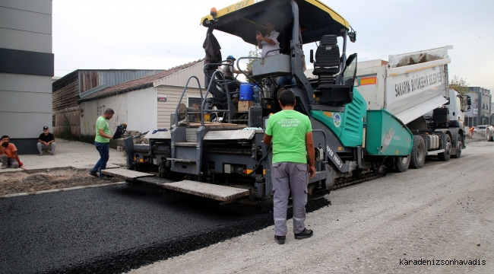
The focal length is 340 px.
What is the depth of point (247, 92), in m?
5.70
